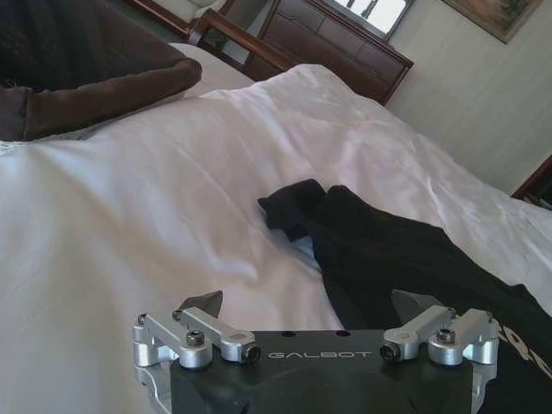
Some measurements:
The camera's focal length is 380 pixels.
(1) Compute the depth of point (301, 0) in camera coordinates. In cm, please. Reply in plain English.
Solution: The range from the camera to point (301, 0) is 274.3 cm.
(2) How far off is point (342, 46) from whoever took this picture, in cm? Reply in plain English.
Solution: The distance between the lens and point (342, 46) is 281.3 cm.
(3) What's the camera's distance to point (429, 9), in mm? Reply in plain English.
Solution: Point (429, 9) has a depth from the camera of 2988 mm.
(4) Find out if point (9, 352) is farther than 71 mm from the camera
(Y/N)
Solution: Y.
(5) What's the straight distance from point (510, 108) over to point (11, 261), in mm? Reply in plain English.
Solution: A straight line from point (510, 108) to point (11, 261) would be 3763 mm long.
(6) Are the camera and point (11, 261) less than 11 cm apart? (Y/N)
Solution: N.
